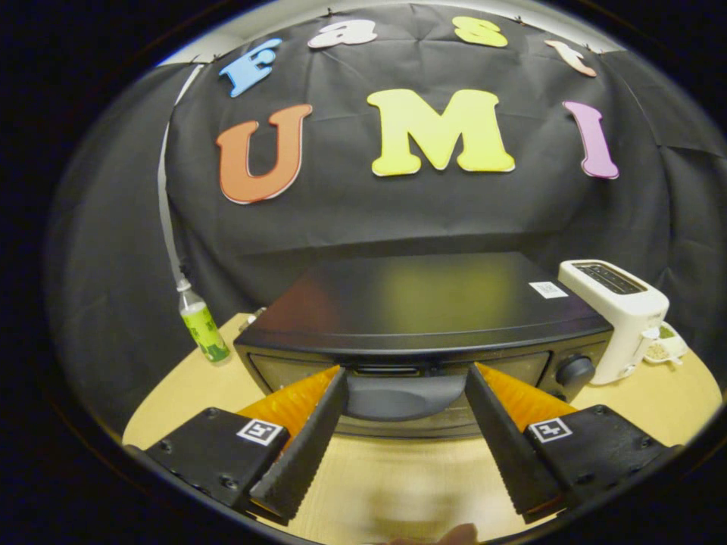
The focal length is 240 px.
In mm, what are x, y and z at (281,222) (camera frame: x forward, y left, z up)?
(579, 211, 141)

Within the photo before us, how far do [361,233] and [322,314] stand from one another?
0.376 metres

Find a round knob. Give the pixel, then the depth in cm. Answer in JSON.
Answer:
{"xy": [575, 371], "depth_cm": 11.6}

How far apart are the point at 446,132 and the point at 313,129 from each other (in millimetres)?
332

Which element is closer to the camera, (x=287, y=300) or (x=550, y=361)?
(x=550, y=361)

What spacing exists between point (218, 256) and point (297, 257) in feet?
0.910

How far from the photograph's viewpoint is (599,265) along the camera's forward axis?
0.281 meters

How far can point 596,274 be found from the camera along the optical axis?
252 mm

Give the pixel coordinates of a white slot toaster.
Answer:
[616, 314]

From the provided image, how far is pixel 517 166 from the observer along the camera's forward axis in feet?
1.478

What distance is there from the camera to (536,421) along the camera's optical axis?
61 millimetres

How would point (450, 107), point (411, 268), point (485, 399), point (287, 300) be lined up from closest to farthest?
1. point (485, 399)
2. point (287, 300)
3. point (411, 268)
4. point (450, 107)

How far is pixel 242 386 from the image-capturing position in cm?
34.0

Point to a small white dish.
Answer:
(664, 350)

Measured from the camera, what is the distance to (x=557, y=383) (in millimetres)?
131

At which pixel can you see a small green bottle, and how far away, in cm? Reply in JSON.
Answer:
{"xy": [204, 329], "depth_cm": 37.5}

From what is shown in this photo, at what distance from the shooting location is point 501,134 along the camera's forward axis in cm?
43.9

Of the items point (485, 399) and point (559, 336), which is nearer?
point (485, 399)

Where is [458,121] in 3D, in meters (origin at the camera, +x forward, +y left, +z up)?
(0.454, -0.211, 0.435)

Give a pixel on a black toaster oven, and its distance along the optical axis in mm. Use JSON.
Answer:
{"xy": [423, 303], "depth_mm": 208}

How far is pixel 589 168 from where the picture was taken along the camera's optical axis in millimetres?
382

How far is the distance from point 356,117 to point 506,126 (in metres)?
0.385
